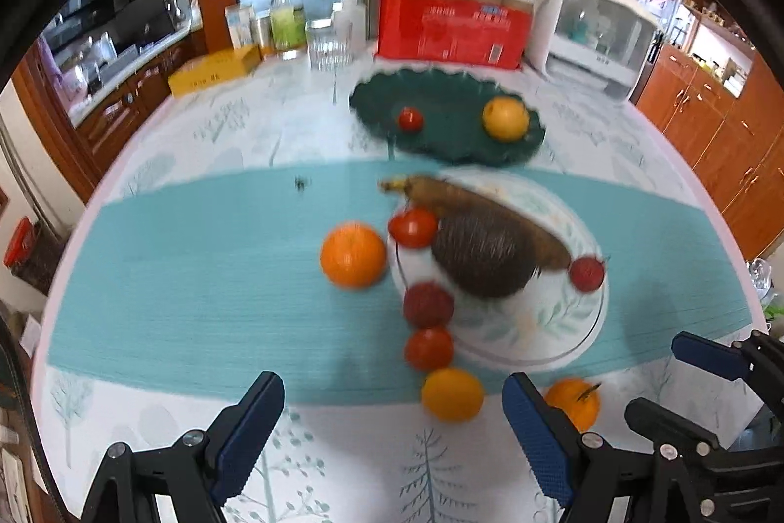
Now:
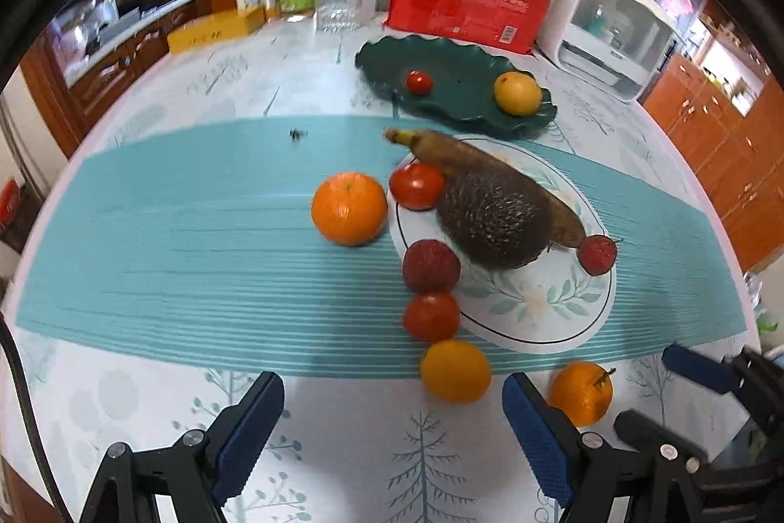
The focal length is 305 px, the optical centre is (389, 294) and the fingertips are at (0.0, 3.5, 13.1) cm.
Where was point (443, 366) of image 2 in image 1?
[441, 391]
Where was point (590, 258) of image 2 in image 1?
[579, 278]
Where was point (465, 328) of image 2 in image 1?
[461, 356]
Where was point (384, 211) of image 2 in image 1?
[384, 257]
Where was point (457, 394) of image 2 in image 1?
[455, 414]
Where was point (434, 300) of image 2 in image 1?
[432, 334]
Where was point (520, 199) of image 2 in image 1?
[503, 238]
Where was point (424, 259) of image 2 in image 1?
[420, 300]
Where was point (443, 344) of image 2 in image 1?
[440, 372]
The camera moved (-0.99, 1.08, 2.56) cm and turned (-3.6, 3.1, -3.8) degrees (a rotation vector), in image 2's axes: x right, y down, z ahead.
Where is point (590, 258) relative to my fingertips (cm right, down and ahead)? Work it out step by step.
Match in image 1: (579, 278)
Lens distortion: too large to triangulate
Depth by eye ≈ 19.3 cm
Right of the camera ≈ 15.2 cm
Down from the camera ≈ -2.7 cm
Offset = (right, down, depth) − fingertips = (15.2, -2.7, 19.3) − (0.0, 3.5, 13.1) = (15.2, -6.2, 6.2) cm
Between the fingers? no
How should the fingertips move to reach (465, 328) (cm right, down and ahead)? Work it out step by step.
Match in image 1: (461, 356)
Lens distortion: small
Corrected for the turn = (461, 356) rotated by (3.6, -3.1, 3.8) degrees = (440, 340)
Parallax in x = 440 − 465 = -25 px
Pixels from centre = 440 − 389 = 51 px
Depth = (focal length × move right − pixels from centre × move ahead) / parallax = (305 × (-0.99) − 51 × 2.56) / (-25) = (-301.95 − 130.56) / (-25) = -432.51 / (-25) = 17.3 cm
Right of the camera = (x − centre x) × depth / focal length = (465 − 389) × 17.3 / 305 = 4.3 cm
Down from the camera = (y − centre y) × depth / focal length = (328 − 294) × 17.3 / 305 = 1.9 cm
Offset = (right, down, depth) − fingertips = (4.3, 1.9, 17.3) − (0.0, 3.5, 13.1) = (4.3, -1.6, 4.2) cm
Between the fingers? no
